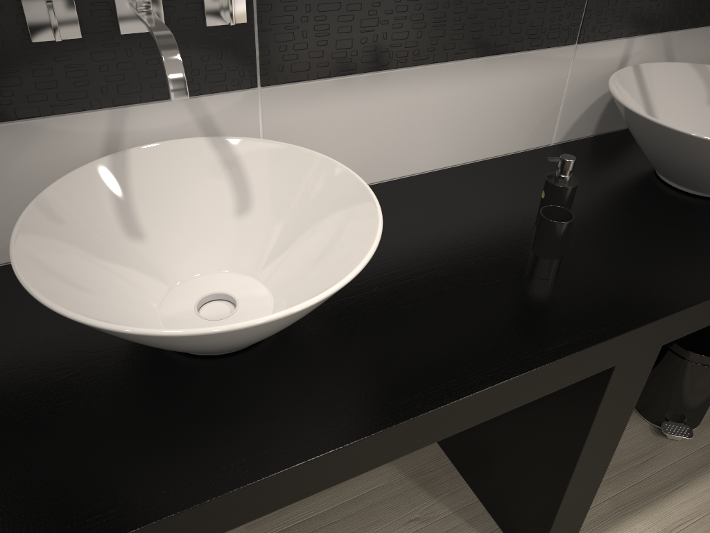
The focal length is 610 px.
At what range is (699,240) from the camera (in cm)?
136

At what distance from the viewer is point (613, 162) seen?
1.66m

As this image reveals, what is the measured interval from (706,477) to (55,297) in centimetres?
189

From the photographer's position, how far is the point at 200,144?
1.18 m

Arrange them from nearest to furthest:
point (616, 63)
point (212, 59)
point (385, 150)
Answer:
point (212, 59) < point (385, 150) < point (616, 63)

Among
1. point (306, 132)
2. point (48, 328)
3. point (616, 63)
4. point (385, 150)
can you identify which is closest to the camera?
point (48, 328)

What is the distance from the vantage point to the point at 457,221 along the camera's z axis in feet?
4.53

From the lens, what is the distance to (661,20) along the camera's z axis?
168 centimetres

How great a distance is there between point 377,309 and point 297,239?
0.64ft

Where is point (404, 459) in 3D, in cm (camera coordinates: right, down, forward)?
(15, 64, 186)

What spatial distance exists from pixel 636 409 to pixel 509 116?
111 cm

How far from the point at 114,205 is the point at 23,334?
10.4 inches

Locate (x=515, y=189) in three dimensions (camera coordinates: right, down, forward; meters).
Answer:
(0.40, -0.14, 1.51)

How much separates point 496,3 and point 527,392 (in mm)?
875

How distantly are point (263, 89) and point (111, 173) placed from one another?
34cm

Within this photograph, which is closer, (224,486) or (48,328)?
(224,486)

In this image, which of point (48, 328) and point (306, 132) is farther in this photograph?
point (306, 132)

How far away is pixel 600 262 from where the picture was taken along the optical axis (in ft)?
4.17

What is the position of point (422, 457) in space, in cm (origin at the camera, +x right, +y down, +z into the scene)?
(20, 64, 186)

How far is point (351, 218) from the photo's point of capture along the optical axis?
1041mm

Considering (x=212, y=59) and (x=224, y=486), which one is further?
(x=212, y=59)

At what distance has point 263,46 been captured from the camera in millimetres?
1197

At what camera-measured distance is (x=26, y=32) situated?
100 cm
